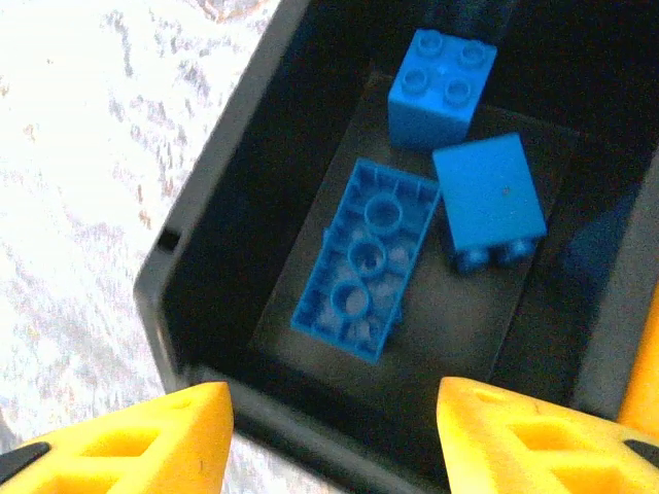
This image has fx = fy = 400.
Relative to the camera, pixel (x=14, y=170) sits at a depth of 8.9 inches.
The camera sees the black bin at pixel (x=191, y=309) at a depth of 4.9 inches.
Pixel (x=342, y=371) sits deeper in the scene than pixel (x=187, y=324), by 1.7 inches.
